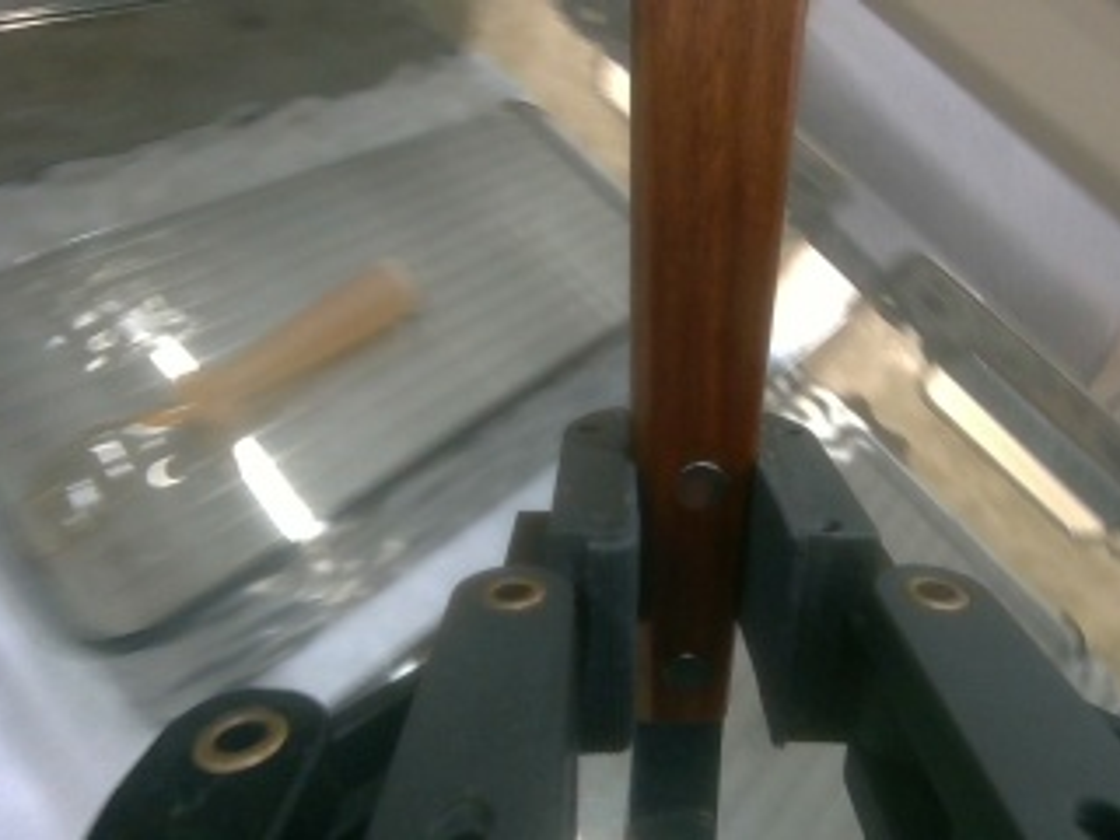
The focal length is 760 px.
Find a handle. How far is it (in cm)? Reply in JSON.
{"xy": [372, 302], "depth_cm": 24.7}
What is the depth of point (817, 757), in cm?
23.6
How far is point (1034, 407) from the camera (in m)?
0.27
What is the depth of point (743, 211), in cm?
7.0
